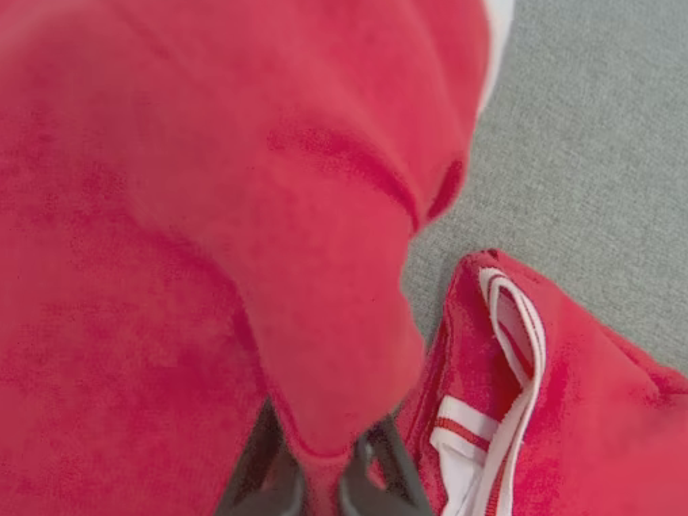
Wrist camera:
Which is the more distant of point 565,157 and point 198,347?
=> I think point 565,157.
distance camera point 489,164
Round it.
=> 25 cm, roughly.
In the actual world, point 558,367 is how far from point 565,157? Round it.
=> Just about 9 cm.
what is distance between point 489,164 and point 618,435
Round it.
=> ~11 cm
Tell which is farther away: point 558,367 or point 34,397.
=> Point 558,367 is the more distant one.
Which of point 618,435 and point 676,23 is the camera farther from?
=> Point 676,23, by depth.
How distant is point 676,23 from point 198,347? Round it.
=> They're about 28 cm apart.
